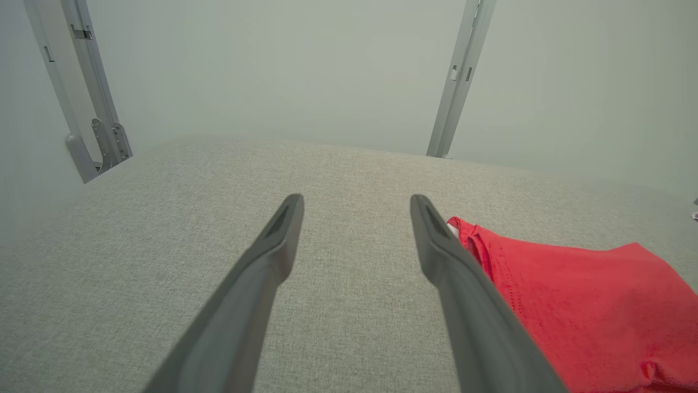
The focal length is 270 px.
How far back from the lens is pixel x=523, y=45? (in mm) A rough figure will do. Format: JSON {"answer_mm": 675}
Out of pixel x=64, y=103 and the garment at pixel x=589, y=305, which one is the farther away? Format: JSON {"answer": "pixel x=64, y=103"}
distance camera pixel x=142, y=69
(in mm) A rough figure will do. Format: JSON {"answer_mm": 718}
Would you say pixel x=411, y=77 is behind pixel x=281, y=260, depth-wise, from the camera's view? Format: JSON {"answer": true}
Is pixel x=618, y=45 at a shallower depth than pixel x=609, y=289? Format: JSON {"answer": false}
